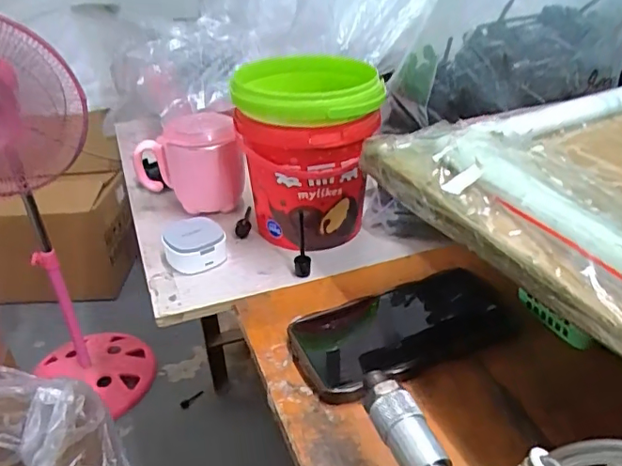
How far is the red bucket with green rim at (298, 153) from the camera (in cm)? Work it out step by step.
Edge pixels: (308, 55), (308, 251)
True size ~ 18.7 cm
Apparent size = 251 - 55 = 196 px
Focal length ~ 540 px
Distance = focal length * true size / apparent size = 540 * 18.7 / 196 = 51.5 cm
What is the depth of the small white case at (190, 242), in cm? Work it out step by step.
Edge pixels: (162, 244), (226, 244)
True size ~ 6.0 cm
Apparent size = 226 - 162 = 64 px
Distance = focal length * true size / apparent size = 540 * 6.0 / 64 = 50.6 cm
